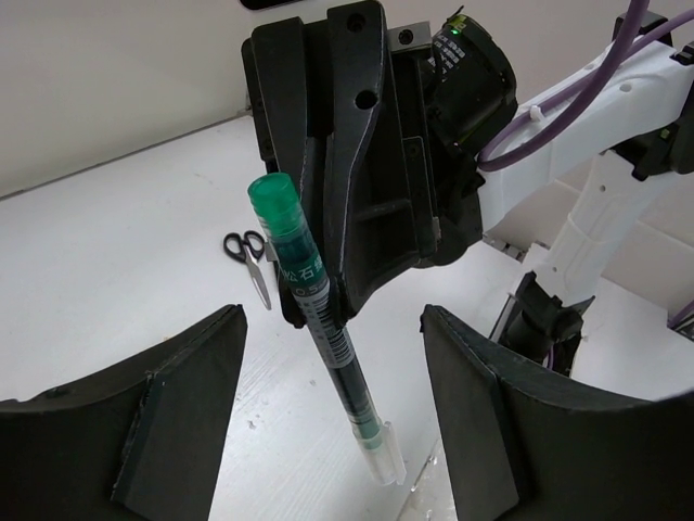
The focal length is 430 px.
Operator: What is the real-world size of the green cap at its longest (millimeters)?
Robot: 13 millimetres
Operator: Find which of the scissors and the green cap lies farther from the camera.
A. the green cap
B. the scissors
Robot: B
